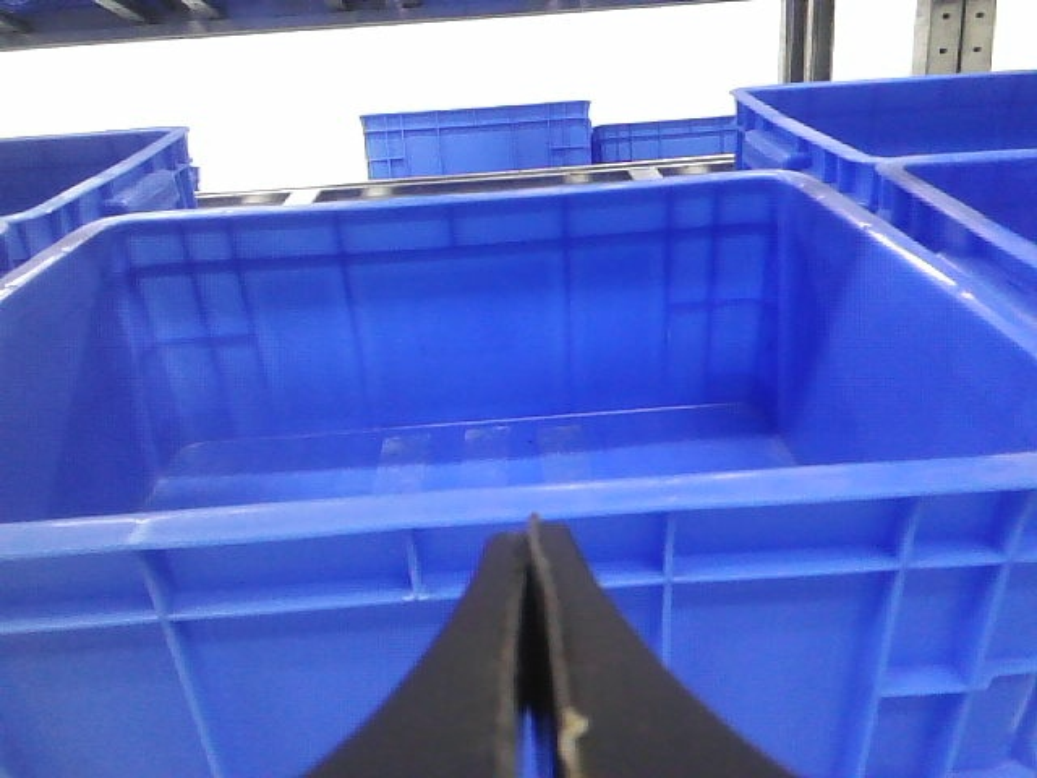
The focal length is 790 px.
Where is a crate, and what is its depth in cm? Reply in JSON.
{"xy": [548, 133], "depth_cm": 140.8}
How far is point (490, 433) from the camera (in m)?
0.53
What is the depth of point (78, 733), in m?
0.24
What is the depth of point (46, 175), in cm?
76.7
